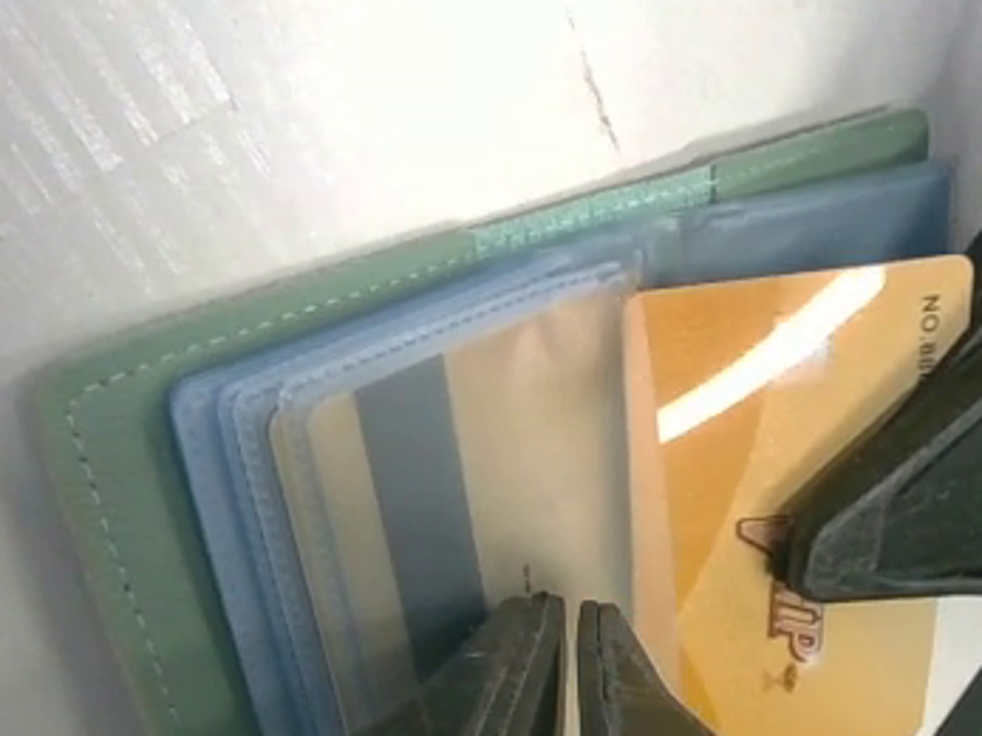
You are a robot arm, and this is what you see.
Q1. For someone standing in front of the camera and facing it, is the gold credit card at <759, 380> to their left or right?
A1. left

Q2. From which side should air be blown at the gold credit card at <759, 380> to move it toward the photo's middle, right or left?
A2. right

